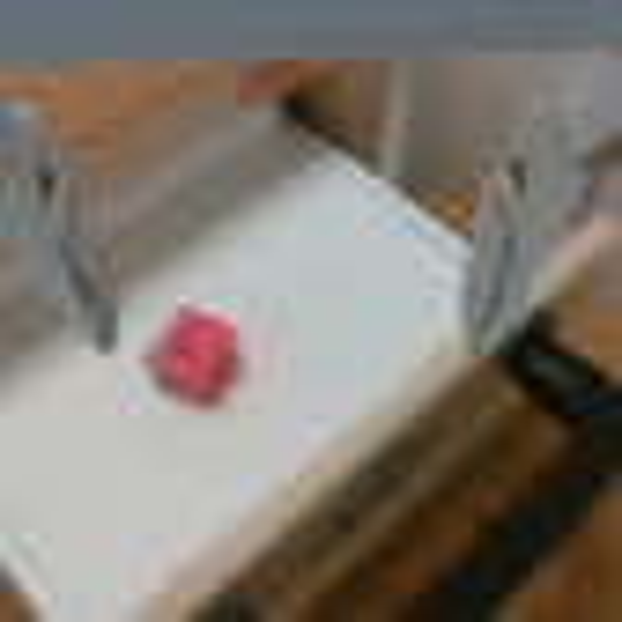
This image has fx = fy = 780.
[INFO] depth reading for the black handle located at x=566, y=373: 37 centimeters
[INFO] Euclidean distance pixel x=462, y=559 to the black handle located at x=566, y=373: 10 centimeters
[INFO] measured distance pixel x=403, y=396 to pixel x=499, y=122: 26 centimeters
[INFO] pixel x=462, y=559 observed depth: 34 centimeters
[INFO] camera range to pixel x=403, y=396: 34 centimeters
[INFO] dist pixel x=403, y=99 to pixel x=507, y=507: 28 centimeters
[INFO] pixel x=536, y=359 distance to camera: 38 centimeters
